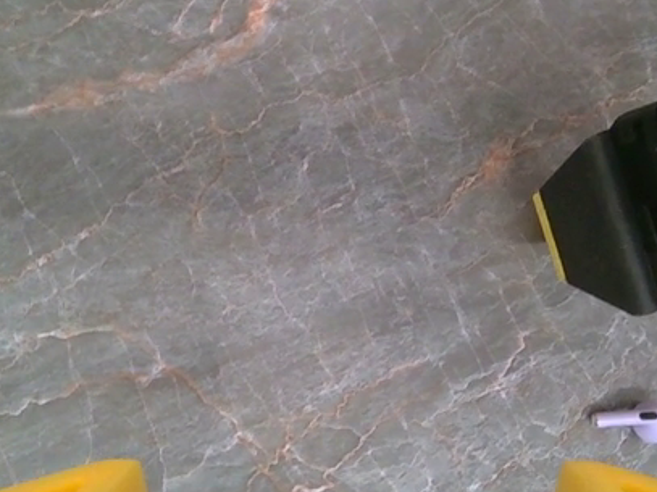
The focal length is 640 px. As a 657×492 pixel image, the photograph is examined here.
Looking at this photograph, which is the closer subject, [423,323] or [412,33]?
[423,323]

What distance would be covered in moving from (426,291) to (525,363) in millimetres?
50

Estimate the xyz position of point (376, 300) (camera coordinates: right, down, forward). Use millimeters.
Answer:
(19, 21, 242)

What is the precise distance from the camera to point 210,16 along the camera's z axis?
0.811ft

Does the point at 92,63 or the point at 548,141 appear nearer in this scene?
the point at 92,63

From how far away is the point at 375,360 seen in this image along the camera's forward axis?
238 mm

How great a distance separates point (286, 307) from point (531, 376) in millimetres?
103

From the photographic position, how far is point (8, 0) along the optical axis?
23.0cm

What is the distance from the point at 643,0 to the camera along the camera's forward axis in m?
0.30

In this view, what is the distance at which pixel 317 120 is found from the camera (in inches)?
9.83

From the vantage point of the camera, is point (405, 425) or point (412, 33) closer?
point (405, 425)

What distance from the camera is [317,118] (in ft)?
0.82

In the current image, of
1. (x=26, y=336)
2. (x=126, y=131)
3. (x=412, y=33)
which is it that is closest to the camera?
(x=26, y=336)

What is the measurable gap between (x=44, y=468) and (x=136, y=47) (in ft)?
0.50

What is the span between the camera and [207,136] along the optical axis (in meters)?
0.24

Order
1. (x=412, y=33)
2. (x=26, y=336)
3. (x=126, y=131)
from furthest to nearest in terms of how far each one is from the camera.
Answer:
(x=412, y=33) → (x=126, y=131) → (x=26, y=336)

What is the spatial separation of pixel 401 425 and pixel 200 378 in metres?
0.08

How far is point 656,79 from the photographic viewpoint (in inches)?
11.52

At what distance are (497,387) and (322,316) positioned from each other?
0.249 feet

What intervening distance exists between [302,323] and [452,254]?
0.220ft

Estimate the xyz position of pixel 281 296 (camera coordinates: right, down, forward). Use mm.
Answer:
(-17, 18, 234)

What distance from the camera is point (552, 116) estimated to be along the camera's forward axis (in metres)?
0.28

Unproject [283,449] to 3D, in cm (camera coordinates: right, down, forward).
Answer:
(-1.6, 7.2, 22.4)
